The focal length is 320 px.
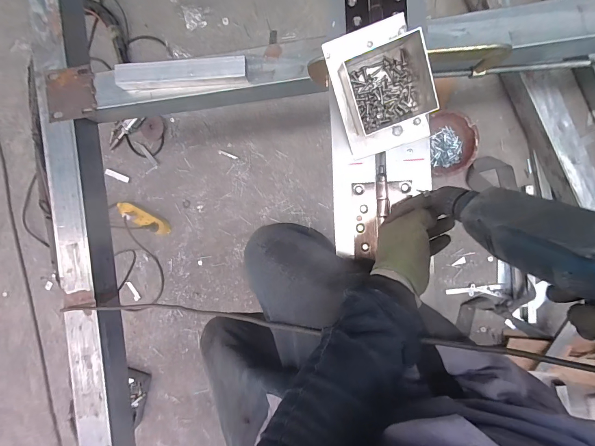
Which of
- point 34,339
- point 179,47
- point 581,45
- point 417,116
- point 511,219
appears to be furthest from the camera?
point 34,339

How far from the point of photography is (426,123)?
496 millimetres

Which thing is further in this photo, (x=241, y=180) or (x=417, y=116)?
(x=241, y=180)

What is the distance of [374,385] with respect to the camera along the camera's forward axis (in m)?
0.304

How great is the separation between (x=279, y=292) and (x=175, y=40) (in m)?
1.143

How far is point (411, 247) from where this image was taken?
14.61 inches

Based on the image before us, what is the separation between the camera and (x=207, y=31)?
46.19 inches

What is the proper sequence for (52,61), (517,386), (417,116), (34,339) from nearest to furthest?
1. (517,386)
2. (417,116)
3. (52,61)
4. (34,339)

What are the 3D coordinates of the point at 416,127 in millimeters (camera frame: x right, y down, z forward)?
(190, -152, 501)

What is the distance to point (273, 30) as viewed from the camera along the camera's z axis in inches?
45.44

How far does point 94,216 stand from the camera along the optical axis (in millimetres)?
726

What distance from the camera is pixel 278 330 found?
18.02 inches

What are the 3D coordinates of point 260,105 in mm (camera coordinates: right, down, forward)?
(-134, -423, 1132)

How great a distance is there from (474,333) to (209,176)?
1096 mm

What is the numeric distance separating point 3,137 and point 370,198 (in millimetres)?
1590

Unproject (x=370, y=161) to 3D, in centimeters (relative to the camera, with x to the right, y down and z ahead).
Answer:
(11.9, -10.0, 51.7)

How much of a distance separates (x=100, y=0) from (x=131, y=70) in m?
0.902

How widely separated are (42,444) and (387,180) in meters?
1.784

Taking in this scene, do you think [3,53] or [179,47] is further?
[3,53]

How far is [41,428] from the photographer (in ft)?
4.307

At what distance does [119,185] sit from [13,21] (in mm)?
894

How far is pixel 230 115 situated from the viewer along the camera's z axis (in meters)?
1.159

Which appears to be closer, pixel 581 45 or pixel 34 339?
pixel 581 45
